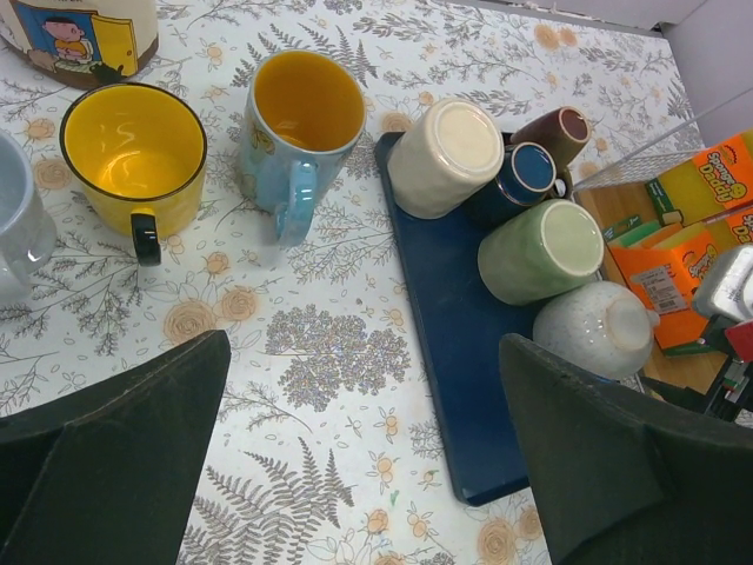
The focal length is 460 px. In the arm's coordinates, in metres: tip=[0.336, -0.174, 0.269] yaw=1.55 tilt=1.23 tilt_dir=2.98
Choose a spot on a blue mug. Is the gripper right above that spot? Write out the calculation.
Blue mug: at (304, 120)
Spot straight below the gripper: (250, 400)
Gap right in the picture ≈ 0.013 m
Gap up in the picture ≈ 0.219 m
Picture right, in the arm's axes = (cos(yaw), sin(yaw)) = (cos(1.55), sin(1.55)) = (0.021, 1.000)
Picture up, in the arm's axes = (-sin(yaw), cos(yaw)) = (-1.000, 0.021)
Move = gap right × picture right + gap up × picture up = 0.013 × (0.021, 1.000) + 0.219 × (-1.000, 0.021) = (-0.219, 0.018) m
Target = tip + move = (0.336, -0.174) + (-0.219, 0.018) = (0.117, -0.156) m
Length of the move = √((-0.219)² + 0.018²) = 0.220 m
Lined up (within 0.02 m)? 0.220 ≥ 0.02, so no
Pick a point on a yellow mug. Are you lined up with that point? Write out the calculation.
Yellow mug: at (132, 138)
Spot straight below the gripper: (250, 400)
Gap right in the picture ≈ -0.113 m
Gap up in the picture ≈ 0.193 m
Picture right, in the arm's axes = (cos(yaw), sin(yaw)) = (cos(1.55), sin(1.55)) = (0.021, 1.000)
Picture up, in the arm's axes = (-sin(yaw), cos(yaw)) = (-1.000, 0.021)
Move = gap right × picture right + gap up × picture up = -0.113 × (0.021, 1.000) + 0.193 × (-1.000, 0.021) = (-0.195, -0.109) m
Target = tip + move = (0.336, -0.174) + (-0.195, -0.109) = (0.141, -0.283) m
Length of the move = √((-0.195)² + (-0.109)²) = 0.223 m
Lined up (within 0.02 m)? 0.223 ≥ 0.02, so no
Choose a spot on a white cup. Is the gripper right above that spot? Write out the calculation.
White cup: at (451, 153)
Spot straight below the gripper: (250, 400)
Gap right in the picture ≈ 0.134 m
Gap up in the picture ≈ 0.200 m
Picture right, in the arm's axes = (cos(yaw), sin(yaw)) = (cos(1.55), sin(1.55)) = (0.021, 1.000)
Picture up, in the arm's axes = (-sin(yaw), cos(yaw)) = (-1.000, 0.021)
Move = gap right × picture right + gap up × picture up = 0.134 × (0.021, 1.000) + 0.200 × (-1.000, 0.021) = (-0.197, 0.138) m
Target = tip + move = (0.336, -0.174) + (-0.197, 0.138) = (0.139, -0.036) m
Length of the move = √((-0.197)² + 0.138²) = 0.241 m
Lined up (within 0.02 m)? 0.241 ≥ 0.02, so no
